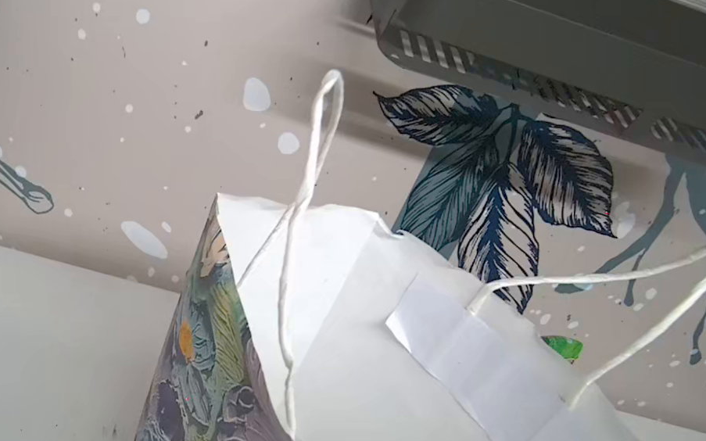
How far is the spot at pixel <693, 27> from me, looking through this camera (mm)? A rough figure will do. Format: JSON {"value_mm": 571}
Who's farther from the camera here, the spot at pixel <517, 229> or the spot at pixel <216, 274>? Format: JSON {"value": "spot at pixel <517, 229>"}
Which is farther away in this picture, the spot at pixel <405, 435> or the spot at pixel <679, 133>? Format: JSON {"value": "spot at pixel <679, 133>"}
With the spot at pixel <219, 395> as zero, what's the depth of the spot at pixel <99, 306> (mm)? A rough figure will do. Format: JSON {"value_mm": 315}
Now find how far the spot at pixel <219, 395> is from the spot at pixel <405, 435>. (in mm) A rough figure will do. Format: JSON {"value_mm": 138}
